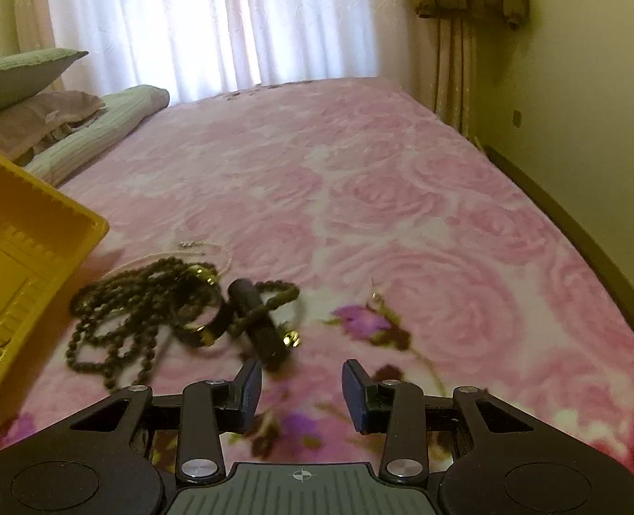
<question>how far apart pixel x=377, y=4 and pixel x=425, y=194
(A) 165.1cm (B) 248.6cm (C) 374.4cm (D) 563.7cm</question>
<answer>A</answer>
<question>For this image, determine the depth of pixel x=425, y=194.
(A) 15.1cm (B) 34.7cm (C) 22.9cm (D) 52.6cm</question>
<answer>B</answer>
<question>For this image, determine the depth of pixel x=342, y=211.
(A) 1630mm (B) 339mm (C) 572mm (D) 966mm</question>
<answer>B</answer>
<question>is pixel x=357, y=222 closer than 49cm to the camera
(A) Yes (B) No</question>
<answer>A</answer>
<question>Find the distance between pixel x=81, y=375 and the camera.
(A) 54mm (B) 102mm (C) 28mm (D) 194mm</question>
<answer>D</answer>
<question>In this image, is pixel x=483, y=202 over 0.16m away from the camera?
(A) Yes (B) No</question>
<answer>A</answer>
